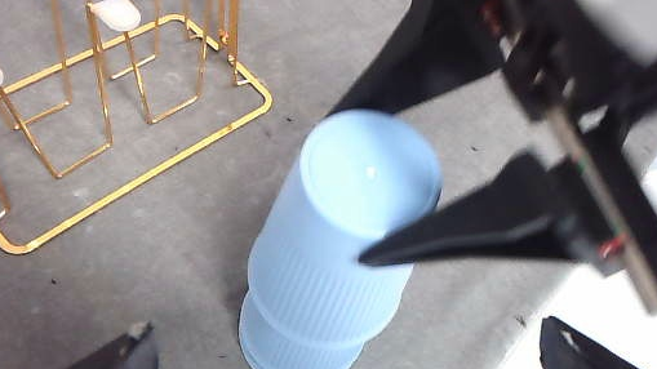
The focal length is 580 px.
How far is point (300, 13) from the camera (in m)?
0.566
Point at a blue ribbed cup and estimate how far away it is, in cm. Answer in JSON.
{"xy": [364, 177], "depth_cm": 22.7}
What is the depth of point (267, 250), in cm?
27.0
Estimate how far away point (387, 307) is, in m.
0.275
